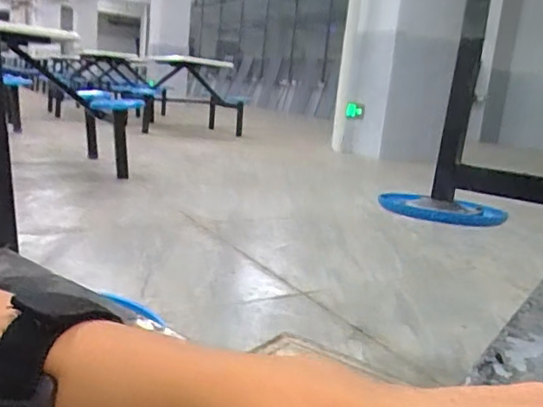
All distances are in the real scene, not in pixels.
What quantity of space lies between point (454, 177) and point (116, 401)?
115.2cm

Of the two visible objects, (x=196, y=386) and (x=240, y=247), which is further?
(x=240, y=247)

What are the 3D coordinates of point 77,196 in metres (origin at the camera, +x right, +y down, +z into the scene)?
(-0.979, -0.037, 2.704)

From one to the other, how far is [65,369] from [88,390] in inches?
0.45

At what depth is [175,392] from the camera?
177 millimetres

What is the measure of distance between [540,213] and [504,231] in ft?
0.555

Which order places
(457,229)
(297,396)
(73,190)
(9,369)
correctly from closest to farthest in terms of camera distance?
(297,396) < (9,369) < (457,229) < (73,190)

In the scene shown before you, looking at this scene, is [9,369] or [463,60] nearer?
[9,369]

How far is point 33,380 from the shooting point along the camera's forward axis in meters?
0.185

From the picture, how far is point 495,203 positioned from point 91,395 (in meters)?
1.212

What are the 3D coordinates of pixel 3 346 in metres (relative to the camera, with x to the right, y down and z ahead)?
(-0.094, 0.050, 0.189)

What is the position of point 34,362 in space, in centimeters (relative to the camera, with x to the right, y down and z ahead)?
(-8.2, 5.5, 18.7)

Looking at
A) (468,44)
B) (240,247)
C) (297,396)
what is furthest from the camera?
(240,247)

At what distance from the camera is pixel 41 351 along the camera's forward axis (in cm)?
18.8

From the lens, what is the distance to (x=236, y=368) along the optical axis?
0.578 feet

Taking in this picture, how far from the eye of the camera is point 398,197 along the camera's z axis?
1303 mm

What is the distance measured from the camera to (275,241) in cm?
214.2

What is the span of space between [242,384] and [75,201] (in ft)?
8.648

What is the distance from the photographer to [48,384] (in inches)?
7.25

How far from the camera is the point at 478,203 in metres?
1.292

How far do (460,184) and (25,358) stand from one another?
119.1 centimetres

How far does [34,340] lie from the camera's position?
18.8 cm

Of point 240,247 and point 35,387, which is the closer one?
point 35,387
